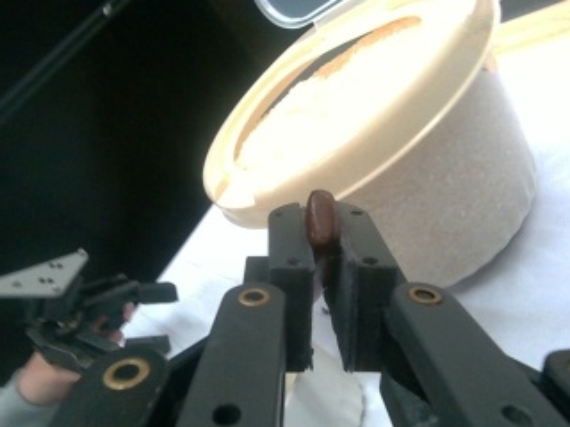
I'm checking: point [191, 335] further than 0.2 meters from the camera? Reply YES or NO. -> YES
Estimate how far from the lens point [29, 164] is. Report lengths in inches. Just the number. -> 41.5
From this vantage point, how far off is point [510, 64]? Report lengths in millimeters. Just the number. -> 364
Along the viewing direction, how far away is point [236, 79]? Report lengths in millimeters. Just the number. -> 1450
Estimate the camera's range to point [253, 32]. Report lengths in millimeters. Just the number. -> 1465
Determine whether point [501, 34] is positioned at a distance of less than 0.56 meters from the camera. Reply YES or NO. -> YES
